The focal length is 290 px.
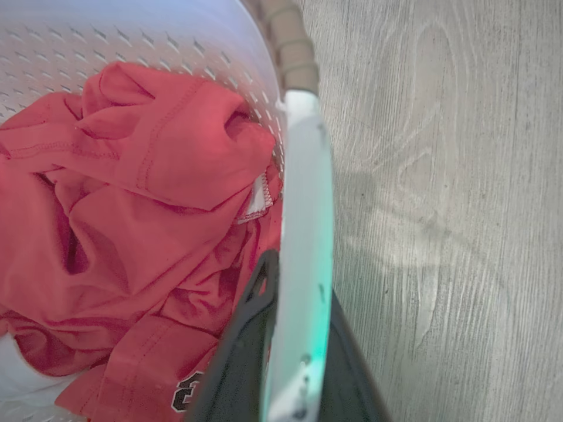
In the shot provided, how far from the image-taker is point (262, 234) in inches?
6.95

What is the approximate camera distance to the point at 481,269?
0.740ft

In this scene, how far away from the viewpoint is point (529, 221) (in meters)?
0.224

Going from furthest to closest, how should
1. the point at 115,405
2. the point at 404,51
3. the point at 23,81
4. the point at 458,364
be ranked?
the point at 404,51
the point at 458,364
the point at 23,81
the point at 115,405

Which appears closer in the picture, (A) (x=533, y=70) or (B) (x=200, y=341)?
(B) (x=200, y=341)

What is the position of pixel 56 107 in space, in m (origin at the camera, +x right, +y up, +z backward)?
(-0.133, 0.061, -0.167)

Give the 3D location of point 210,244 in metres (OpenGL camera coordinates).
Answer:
(-0.040, -0.018, -0.161)

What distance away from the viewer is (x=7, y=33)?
14.8 cm

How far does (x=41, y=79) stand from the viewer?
6.82 inches

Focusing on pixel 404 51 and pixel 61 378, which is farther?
pixel 404 51

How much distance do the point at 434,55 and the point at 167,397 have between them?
315 mm

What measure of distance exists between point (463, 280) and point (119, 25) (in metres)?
0.281

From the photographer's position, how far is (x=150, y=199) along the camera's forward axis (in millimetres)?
153

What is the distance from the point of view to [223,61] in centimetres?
13.5

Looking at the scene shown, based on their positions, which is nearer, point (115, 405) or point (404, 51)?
point (115, 405)

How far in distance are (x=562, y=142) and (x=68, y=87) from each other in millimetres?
363

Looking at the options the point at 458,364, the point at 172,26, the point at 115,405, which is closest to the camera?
the point at 172,26

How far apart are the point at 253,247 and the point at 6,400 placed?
7.01 inches

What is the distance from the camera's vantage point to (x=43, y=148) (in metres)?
0.159

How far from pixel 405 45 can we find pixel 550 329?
0.259 m

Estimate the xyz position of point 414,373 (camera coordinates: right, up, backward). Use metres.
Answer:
(0.105, -0.129, -0.226)

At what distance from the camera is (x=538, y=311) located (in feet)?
0.715

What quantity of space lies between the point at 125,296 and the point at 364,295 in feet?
0.567
